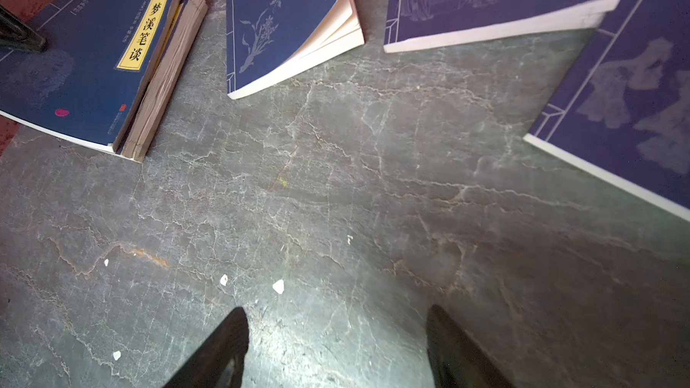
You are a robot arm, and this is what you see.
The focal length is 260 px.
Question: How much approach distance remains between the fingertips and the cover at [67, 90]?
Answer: The cover at [67, 90] is 0.206 m ahead.

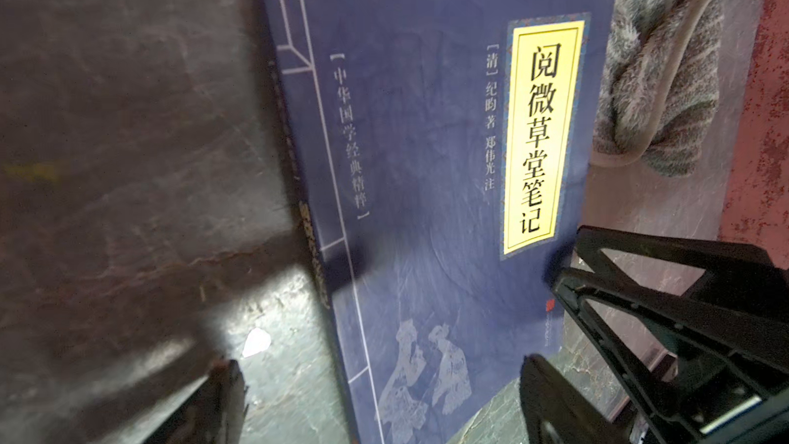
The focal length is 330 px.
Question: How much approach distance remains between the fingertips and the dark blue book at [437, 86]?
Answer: The dark blue book at [437, 86] is 0.057 m ahead.

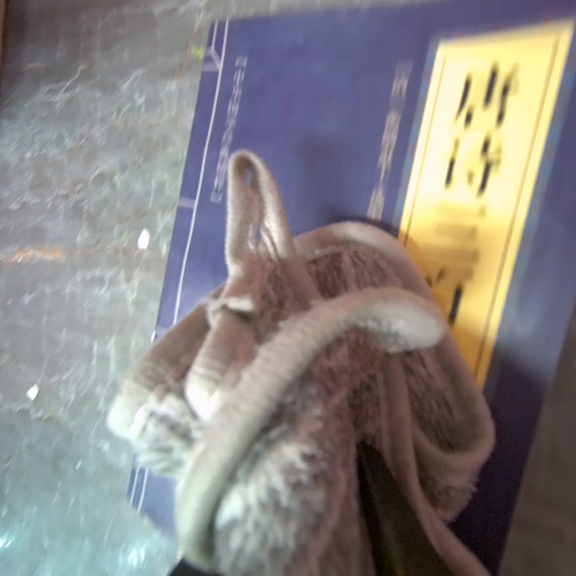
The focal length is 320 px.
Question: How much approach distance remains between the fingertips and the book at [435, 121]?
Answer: The book at [435, 121] is 0.037 m ahead.

